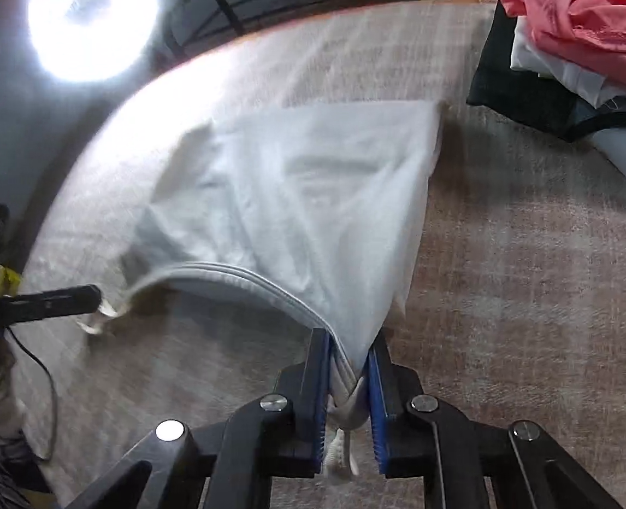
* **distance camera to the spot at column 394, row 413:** 2.9 inches
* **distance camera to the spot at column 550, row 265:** 5.1 inches
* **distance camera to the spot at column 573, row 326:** 4.5 inches
